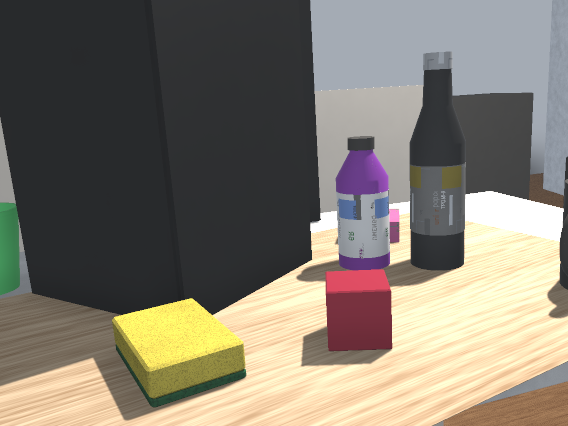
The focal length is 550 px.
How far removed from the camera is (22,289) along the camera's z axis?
634 mm

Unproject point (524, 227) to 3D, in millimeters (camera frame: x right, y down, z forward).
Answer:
(332, 20, 753)

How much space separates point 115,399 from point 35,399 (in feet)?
0.192

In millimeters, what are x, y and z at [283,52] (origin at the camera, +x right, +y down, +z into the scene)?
(0, -170, 590)

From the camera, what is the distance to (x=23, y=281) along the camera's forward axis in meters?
0.663

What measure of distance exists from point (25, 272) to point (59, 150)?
237 millimetres

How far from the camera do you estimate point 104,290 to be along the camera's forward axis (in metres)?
0.544

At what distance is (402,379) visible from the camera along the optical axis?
0.385m

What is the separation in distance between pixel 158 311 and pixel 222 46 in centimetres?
24.2

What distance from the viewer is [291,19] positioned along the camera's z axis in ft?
1.962

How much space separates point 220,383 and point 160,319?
0.274ft

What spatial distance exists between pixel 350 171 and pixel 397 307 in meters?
0.166

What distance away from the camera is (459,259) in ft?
1.986

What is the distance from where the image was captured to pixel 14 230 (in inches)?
24.58

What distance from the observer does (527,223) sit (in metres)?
0.773

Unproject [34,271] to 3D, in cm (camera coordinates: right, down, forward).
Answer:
(-26.8, 6.3, 60.5)

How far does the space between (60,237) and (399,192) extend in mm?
748

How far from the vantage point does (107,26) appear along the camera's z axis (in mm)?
463
